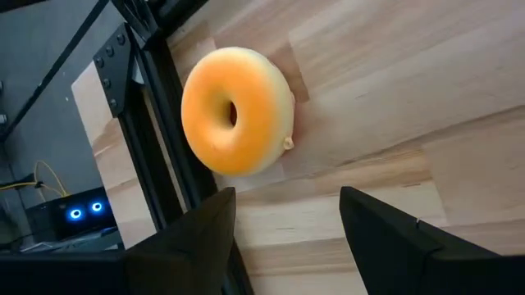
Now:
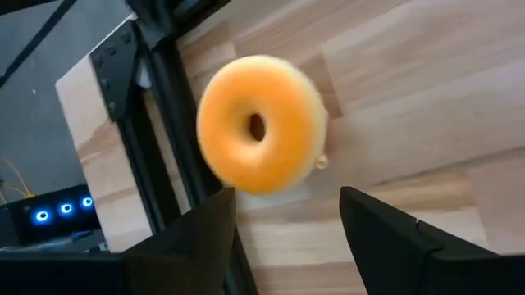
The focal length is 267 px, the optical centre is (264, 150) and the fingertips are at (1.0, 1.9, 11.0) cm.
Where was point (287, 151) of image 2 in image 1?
[254, 134]
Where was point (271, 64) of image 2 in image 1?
[239, 54]
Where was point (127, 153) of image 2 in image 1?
[128, 145]
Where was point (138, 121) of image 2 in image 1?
[137, 116]
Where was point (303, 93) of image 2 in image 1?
[267, 79]
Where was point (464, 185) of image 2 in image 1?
[422, 161]
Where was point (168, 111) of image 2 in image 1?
[159, 103]
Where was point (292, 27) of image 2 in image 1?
[262, 19]
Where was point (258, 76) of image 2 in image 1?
[228, 66]
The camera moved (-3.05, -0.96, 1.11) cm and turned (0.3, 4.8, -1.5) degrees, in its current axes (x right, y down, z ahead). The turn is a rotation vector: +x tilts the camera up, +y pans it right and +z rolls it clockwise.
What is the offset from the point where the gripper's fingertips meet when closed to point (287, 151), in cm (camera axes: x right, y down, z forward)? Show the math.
Match in image 1: (254, 134)
Lens distortion: small
Without the rotation = (254, 134) rotated by (-0.3, -4.8, 1.5) degrees = (232, 135)
Parallax in x = 232 - 287 = -55 px
Pixels from centre = 232 - 264 = -32 px
Depth = (focal length × move right - pixels from centre × move ahead) / parallax = (267 × (-3.05) - (-32) × 1.11) / (-55) = (-814.35 - (-35.52)) / (-55) = -778.83 / (-55) = 14.2 cm
Right of the camera = (x - centre x) × depth / focal length = (287 - 264) × 14.2 / 267 = 1.2 cm
Down from the camera = (y - centre y) × depth / focal length = (151 - 150) × 14.2 / 267 = 0.1 cm
Offset = (right, down, depth) - fingertips = (1.2, 0.1, 14.2) - (1.0, 1.9, 11.0) = (0.2, -1.8, 3.2) cm
Would closing now pinch that exact spot? no
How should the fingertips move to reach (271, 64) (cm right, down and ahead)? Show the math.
Match in image 1: (239, 54)
Lens distortion: small
Without the rotation = (239, 54) rotated by (-0.3, -4.8, 1.5) degrees = (219, 54)
Parallax in x = 219 - 271 = -52 px
Pixels from centre = 219 - 264 = -45 px
Depth = (focal length × move right - pixels from centre × move ahead) / parallax = (267 × (-3.05) - (-45) × 1.11) / (-52) = (-814.35 - (-49.95)) / (-52) = -764.4 / (-52) = 14.7 cm
Right of the camera = (x - centre x) × depth / focal length = (271 - 264) × 14.7 / 267 = 0.4 cm
Down from the camera = (y - centre y) × depth / focal length = (64 - 150) × 14.7 / 267 = -4.7 cm
Offset = (right, down, depth) - fingertips = (0.4, -4.7, 14.7) - (1.0, 1.9, 11.0) = (-0.6, -6.6, 3.7) cm
Would closing now pinch that exact spot? no
